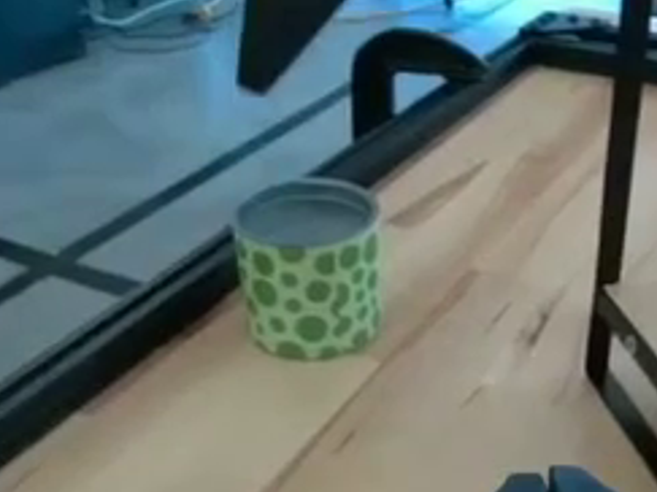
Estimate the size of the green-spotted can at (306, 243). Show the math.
True size ≈ 8.3 cm
Edges: (303, 179), (312, 357)
Size in the image = sqrt((312 - 303)^2 + (357 - 179)^2) = 178 px
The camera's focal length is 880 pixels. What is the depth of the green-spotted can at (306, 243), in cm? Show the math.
Depth = focal length * true size / size in the image = 880 * 8.3 / 178 = 41.0 cm
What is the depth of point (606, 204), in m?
0.334
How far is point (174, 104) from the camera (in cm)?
283.1
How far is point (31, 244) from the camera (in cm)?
209.9
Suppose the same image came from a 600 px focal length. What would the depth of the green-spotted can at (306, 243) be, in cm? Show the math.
Depth = focal length * true size / size in the image = 600 * 8.3 / 178 = 28.0 cm
